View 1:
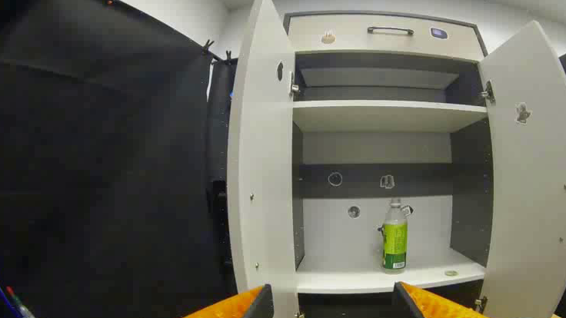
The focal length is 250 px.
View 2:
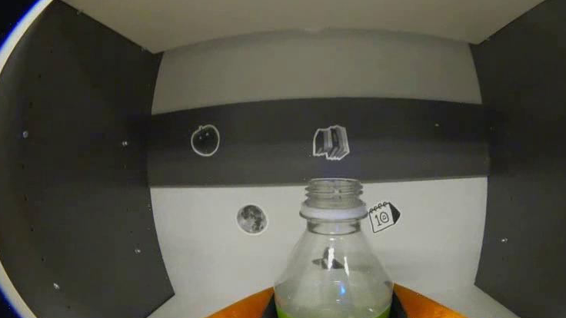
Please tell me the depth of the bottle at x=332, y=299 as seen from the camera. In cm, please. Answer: The camera is 9.3cm from the bottle at x=332, y=299.
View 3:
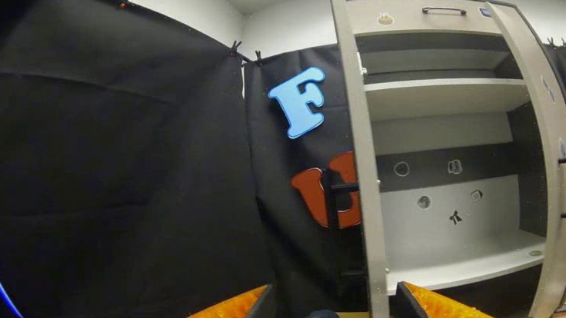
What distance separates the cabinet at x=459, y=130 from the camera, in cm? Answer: About 56.2cm from the camera.
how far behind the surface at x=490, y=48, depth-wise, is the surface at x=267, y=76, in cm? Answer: 76.4cm more distance.
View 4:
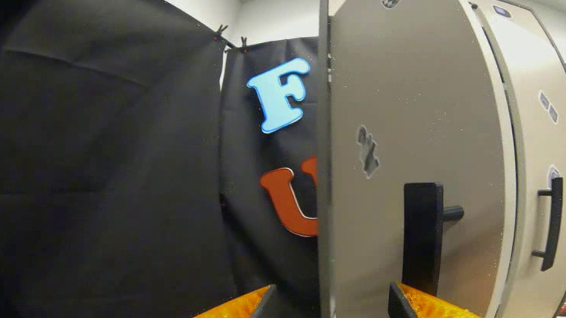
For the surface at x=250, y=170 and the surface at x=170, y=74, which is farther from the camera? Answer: The surface at x=250, y=170 is deeper.
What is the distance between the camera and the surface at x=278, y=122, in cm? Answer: It's roughly 98.6cm from the lens.
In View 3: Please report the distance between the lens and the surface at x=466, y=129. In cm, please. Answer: Depth: 55.5cm.
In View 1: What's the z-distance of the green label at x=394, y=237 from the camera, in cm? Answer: The depth is 49.2cm.
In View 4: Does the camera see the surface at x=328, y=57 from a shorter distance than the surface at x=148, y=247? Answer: Yes
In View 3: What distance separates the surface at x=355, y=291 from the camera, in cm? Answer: It's 93.6cm away.
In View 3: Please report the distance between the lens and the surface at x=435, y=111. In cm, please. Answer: Depth: 55.4cm.
